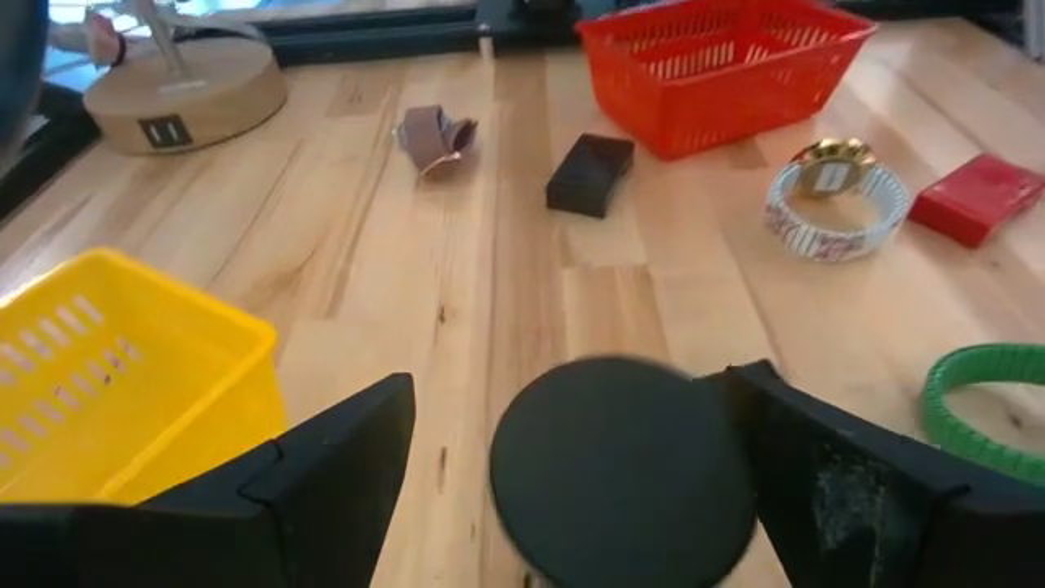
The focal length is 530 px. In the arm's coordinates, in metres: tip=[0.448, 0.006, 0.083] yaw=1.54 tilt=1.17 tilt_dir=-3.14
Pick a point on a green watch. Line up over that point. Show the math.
Green watch: at (1000, 361)
Going straight down, the gripper lands at: (574, 391)
Gap right in the image: about 0.163 m
Gap up in the image: about 0.063 m
Image right, in the arm's axes = (cos(yaw), sin(yaw)) = (cos(1.54), sin(1.54)) = (0.031, 1.000)
Image up, in the arm's axes = (-sin(yaw), cos(yaw)) = (-1.000, 0.031)
Move = gap right * image right + gap up * image up = 0.163 * (0.031, 1.000) + 0.063 * (-1.000, 0.031) = (-0.058, 0.165) m
Goal = tip + move = (0.448, 0.006) + (-0.058, 0.165) = (0.390, 0.171) m
Distance to move = sqrt((-0.058)^2 + 0.165^2) = 0.175 m
Lined up before the move (within 0.02 m)? 0.175 >= 0.02, so no
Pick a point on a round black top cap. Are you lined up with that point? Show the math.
Round black top cap: at (626, 495)
Going straight down, the gripper lands at: (574, 391)
Gap right in the image: about 0.007 m
Gap up in the image: about -0.026 m
Image right, in the arm's axes = (cos(yaw), sin(yaw)) = (cos(1.54), sin(1.54)) = (0.031, 1.000)
Image up, in the arm's axes = (-sin(yaw), cos(yaw)) = (-1.000, 0.031)
Move = gap right * image right + gap up * image up = 0.007 * (0.031, 1.000) + (-0.026) * (-1.000, 0.031) = (0.026, 0.006) m
Goal = tip + move = (0.448, 0.006) + (0.026, 0.006) = (0.474, 0.012) m
Distance to move = sqrt(0.026^2 + 0.006^2) = 0.027 m
Lined up (within 0.02 m)? 0.027 >= 0.02, so no
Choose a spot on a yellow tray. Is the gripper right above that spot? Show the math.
Yellow tray: at (139, 389)
Going straight down, the gripper lands at: (574, 391)
Gap right in the image: about -0.187 m
Gap up in the image: about 0.074 m
Image right, in the arm's axes = (cos(yaw), sin(yaw)) = (cos(1.54), sin(1.54)) = (0.031, 1.000)
Image up, in the arm's axes = (-sin(yaw), cos(yaw)) = (-1.000, 0.031)
Move = gap right * image right + gap up * image up = -0.187 * (0.031, 1.000) + 0.074 * (-1.000, 0.031) = (-0.080, -0.185) m
Goal = tip + move = (0.448, 0.006) + (-0.080, -0.185) = (0.368, -0.179) m
Distance to move = sqrt((-0.080)^2 + (-0.185)^2) = 0.202 m
Lined up (within 0.02 m)? 0.202 >= 0.02, so no
